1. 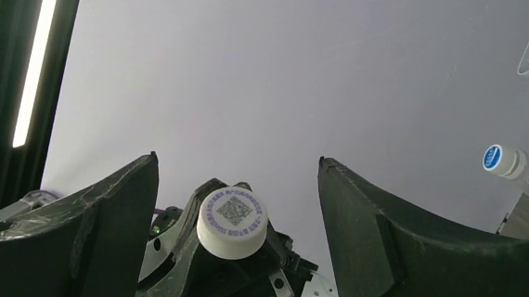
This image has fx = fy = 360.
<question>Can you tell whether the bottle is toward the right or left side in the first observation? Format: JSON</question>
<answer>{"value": "right"}</answer>
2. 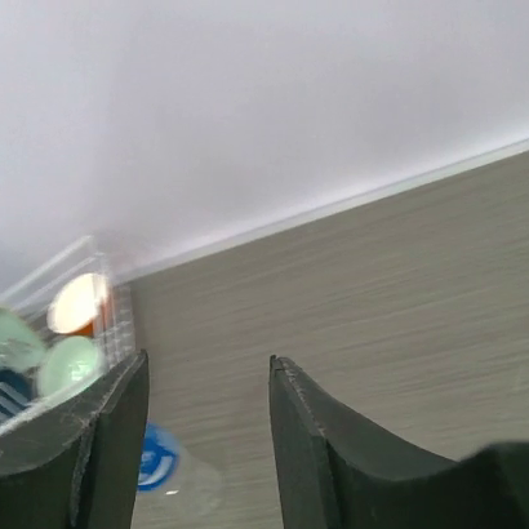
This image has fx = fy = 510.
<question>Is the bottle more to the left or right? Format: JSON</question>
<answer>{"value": "left"}</answer>
